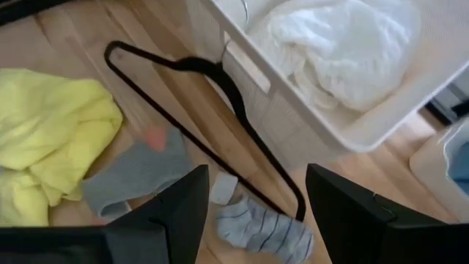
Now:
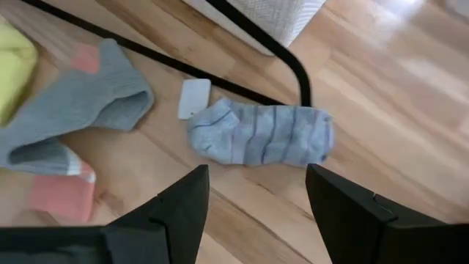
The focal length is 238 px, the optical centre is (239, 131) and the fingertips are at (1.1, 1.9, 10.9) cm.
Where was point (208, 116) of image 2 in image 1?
[232, 210]
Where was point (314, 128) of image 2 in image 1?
[300, 239]
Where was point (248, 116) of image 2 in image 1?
[258, 217]
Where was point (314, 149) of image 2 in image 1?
[297, 254]
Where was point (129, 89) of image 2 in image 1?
[182, 172]
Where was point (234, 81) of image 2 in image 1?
[254, 183]
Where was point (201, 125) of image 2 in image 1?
[227, 216]
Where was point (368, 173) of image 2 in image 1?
out of view
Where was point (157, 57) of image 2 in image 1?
[205, 150]
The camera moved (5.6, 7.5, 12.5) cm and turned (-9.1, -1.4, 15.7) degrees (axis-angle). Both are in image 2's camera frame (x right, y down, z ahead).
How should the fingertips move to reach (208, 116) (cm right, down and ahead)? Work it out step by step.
In image 1: (232, 210)
Lens distortion: small
Corrected for the turn = (232, 210) rotated by (9.1, 1.4, -15.7) degrees = (254, 169)
Shift in y = 169 - 116 = 53 px
Pixels from centre = 169 - 131 = 38 px
Depth = (focal length * move down - pixels from centre * move ahead) / shift = (238 * 7.5 - 38 * 12.5) / 53 = (1785 - 475) / 53 = 1310 / 53 = 24.7 cm
Right of the camera = (x - centre x) * depth / focal length = (208 - 239) * 24.7 / 238 = -3.2 cm
Down from the camera = (y - centre y) * depth / focal length = (116 - 131) * 24.7 / 238 = -1.6 cm
From the fingertips = (right, down, depth) - fingertips = (-3.2, -1.6, 24.7) - (1.1, 1.9, 10.9) = (-4.3, -3.5, 13.8) cm
Between the fingers? no
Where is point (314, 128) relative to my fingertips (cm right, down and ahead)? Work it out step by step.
In image 1: (300, 239)
Lens distortion: small
Corrected for the turn = (300, 239) rotated by (9.1, 1.4, -15.7) degrees = (324, 177)
Shift in y = 177 - 128 = 49 px
Pixels from centre = 177 - 131 = 46 px
Depth = (focal length * move down - pixels from centre * move ahead) / shift = (238 * 7.5 - 46 * 12.5) / 49 = (1785 - 575) / 49 = 1210 / 49 = 24.7 cm
Right of the camera = (x - centre x) * depth / focal length = (314 - 239) * 24.7 / 238 = 7.8 cm
Down from the camera = (y - centre y) * depth / focal length = (128 - 131) * 24.7 / 238 = -0.3 cm
From the fingertips = (right, down, depth) - fingertips = (7.8, -0.3, 24.7) - (1.1, 1.9, 10.9) = (6.7, -2.2, 13.8) cm
Between the fingers? no
